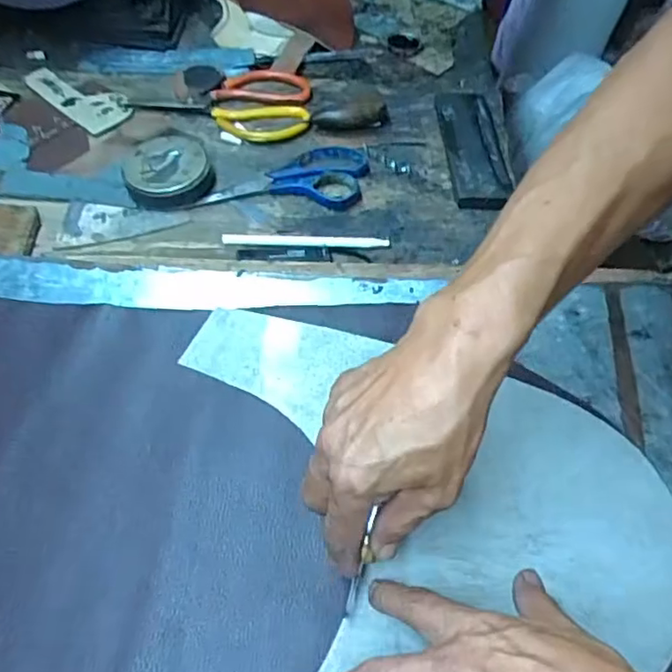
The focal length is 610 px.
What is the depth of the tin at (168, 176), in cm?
55.7
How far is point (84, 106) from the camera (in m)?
0.631
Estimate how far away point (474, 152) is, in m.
0.585
